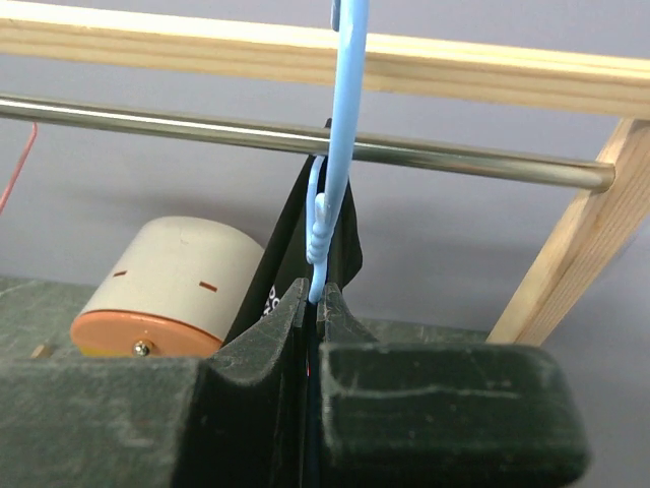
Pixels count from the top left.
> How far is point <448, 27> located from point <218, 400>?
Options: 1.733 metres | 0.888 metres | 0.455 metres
0.455 metres
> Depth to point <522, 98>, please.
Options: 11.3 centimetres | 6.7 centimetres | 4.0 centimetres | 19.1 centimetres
11.3 centimetres
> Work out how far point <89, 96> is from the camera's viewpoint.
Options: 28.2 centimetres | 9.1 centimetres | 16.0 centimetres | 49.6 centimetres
49.6 centimetres
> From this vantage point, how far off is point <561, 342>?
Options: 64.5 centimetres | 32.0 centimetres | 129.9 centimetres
64.5 centimetres
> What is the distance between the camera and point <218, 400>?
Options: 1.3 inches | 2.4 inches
1.3 inches
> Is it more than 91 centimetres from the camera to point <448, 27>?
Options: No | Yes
No
